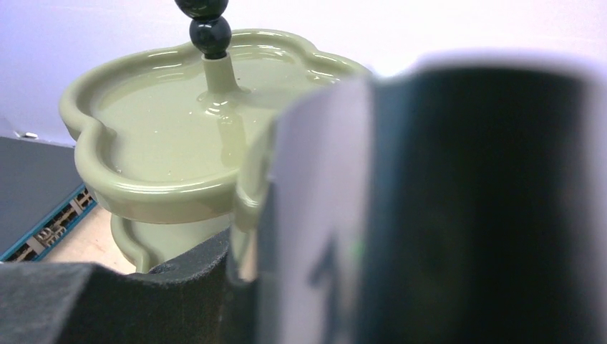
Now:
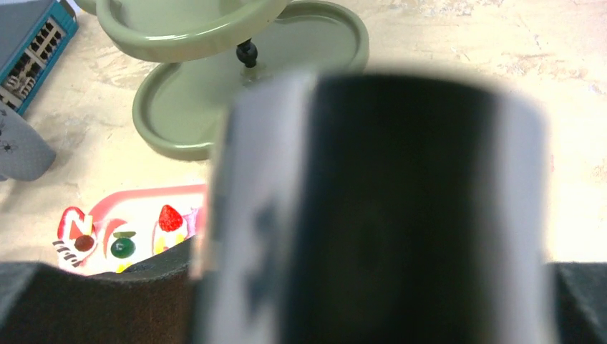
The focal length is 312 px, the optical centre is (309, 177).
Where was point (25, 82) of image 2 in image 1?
[56, 231]
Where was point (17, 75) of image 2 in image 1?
[51, 225]
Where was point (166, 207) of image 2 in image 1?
out of view
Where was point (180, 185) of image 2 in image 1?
out of view
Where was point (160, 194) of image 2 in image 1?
out of view
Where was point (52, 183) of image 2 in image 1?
out of view
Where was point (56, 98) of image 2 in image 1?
[77, 251]
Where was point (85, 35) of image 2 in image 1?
hidden
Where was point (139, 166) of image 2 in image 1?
out of view
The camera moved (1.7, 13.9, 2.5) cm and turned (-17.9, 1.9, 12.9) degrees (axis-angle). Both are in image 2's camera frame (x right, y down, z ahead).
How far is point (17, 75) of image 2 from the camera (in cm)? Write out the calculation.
In image 1: (51, 225)
Lens distortion: small
With the camera's turn undone = (51, 225) rotated by (17.9, -1.9, -12.9) degrees = (47, 186)
Disparity in y = 186 − 75 = 111 px
Pixels from centre = 186 − 177 = 9 px
Depth = (focal length × move down − pixels from centre × move ahead) / disparity = (312 × 13.9 − 9 × 2.5) / 111 = (4336.8 − 22.5) / 111 = 4314.3 / 111 = 38.9 cm
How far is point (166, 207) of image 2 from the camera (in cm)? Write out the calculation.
In image 1: out of view, so can't triangulate
Estimated depth ≈ 22.5 cm
